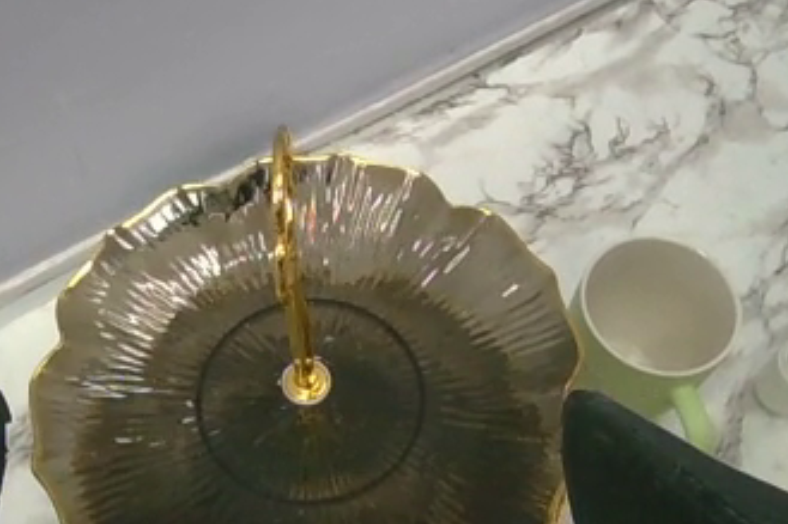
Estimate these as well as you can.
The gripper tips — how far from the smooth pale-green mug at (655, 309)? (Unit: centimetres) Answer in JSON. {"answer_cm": 41.8}
